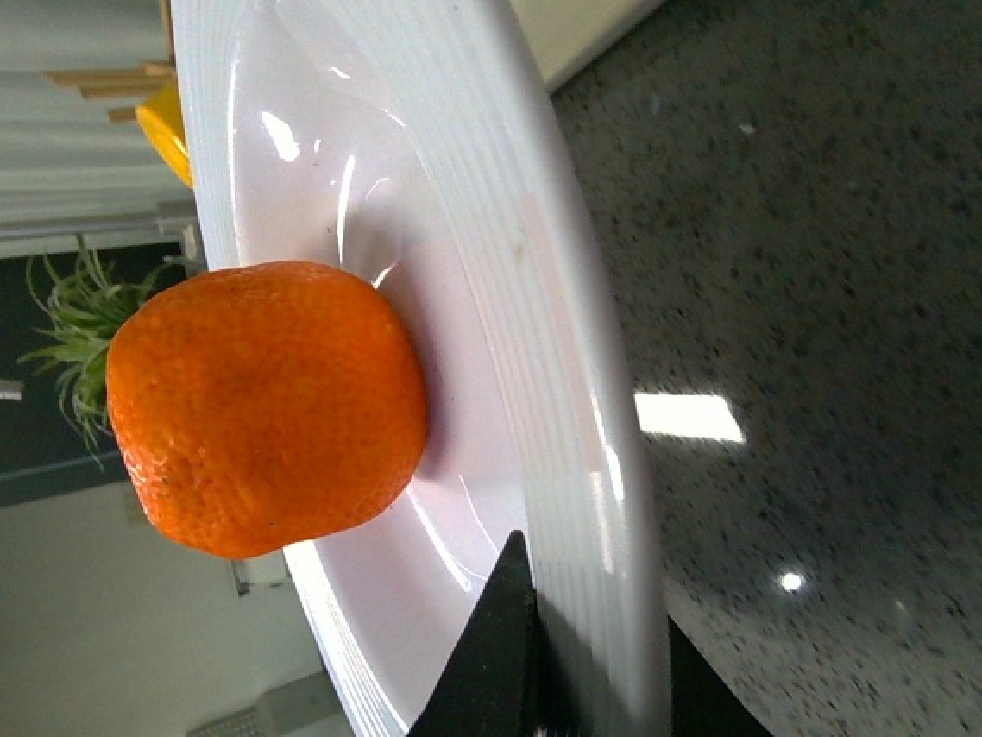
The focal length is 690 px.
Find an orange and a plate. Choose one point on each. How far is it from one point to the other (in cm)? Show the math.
Orange: at (264, 384), depth ~ 13.8 cm
Plate: at (371, 130), depth ~ 14.8 cm
Gap across the image ~ 5.9 cm
Depth gap = 14.8 - 13.8 = 1.0 cm
Straight-line distance = sqrt(gap across the image**2 + depth gap**2) = sqrt(5.9**2 + 1.0**2) = 6.0 cm
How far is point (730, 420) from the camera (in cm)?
18.7
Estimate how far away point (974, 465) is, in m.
0.132
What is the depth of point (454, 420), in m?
0.158
